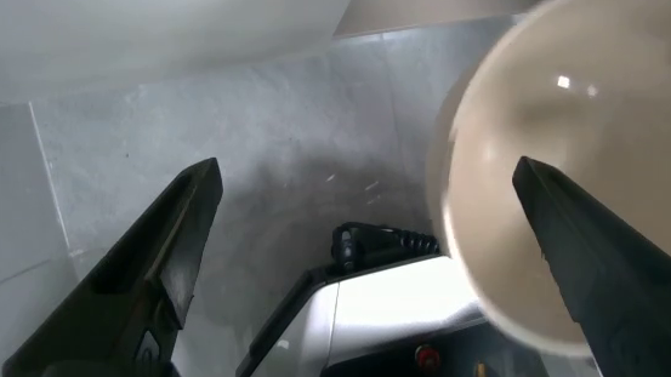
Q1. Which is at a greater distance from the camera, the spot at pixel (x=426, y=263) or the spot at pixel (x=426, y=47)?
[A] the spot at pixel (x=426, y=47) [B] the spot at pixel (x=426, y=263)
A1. [A]

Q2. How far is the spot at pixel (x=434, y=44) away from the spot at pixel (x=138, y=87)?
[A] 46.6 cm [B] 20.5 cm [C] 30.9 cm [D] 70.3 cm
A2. [A]

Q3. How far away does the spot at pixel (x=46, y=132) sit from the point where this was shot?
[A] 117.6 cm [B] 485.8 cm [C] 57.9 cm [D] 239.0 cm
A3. [C]

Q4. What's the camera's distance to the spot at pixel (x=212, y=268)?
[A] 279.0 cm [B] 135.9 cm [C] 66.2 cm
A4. [C]

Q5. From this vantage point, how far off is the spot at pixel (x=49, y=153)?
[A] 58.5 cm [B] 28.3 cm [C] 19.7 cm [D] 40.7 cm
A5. [A]

